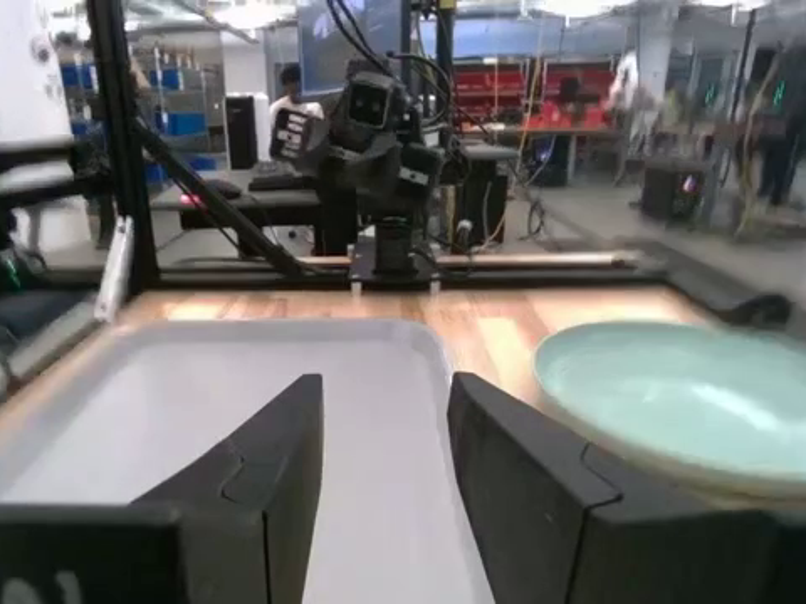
Along where the gripper points, the separation between its tips and the tray seen at (212, 403) is 32 cm.
The horizontal and vertical correction to target the tray seen at (212, 403) is 12 cm left and 19 cm down.
